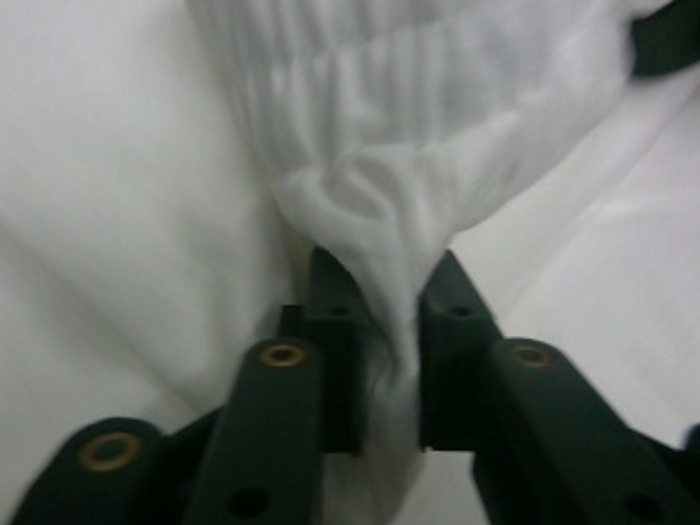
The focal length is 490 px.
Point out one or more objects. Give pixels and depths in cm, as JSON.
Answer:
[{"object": "bunched cloth", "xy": [384, 207], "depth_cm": 9.4}]

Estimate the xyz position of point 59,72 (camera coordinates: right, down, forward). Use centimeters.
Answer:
(-8.5, -5.6, 13.9)

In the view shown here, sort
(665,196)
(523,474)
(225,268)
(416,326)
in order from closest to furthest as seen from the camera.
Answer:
1. (523,474)
2. (416,326)
3. (225,268)
4. (665,196)

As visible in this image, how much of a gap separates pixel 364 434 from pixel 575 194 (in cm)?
10.9

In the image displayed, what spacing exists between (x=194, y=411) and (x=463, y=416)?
5.2 centimetres

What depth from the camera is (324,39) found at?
0.392 ft

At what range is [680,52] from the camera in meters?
0.158

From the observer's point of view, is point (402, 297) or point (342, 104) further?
point (342, 104)

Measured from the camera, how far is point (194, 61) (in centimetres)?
13.3

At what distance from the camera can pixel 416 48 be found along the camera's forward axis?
12.0 centimetres

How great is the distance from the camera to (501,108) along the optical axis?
0.422 ft

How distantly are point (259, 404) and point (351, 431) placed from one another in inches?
0.91

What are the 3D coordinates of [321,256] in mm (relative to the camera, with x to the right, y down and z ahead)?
(-6, -1, 97)

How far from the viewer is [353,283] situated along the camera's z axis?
9.0cm

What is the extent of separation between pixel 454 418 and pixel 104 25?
0.152 meters

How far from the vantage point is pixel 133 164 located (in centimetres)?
11.7

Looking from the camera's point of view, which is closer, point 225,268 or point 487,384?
point 487,384

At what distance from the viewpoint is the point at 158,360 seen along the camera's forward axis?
3.81 inches
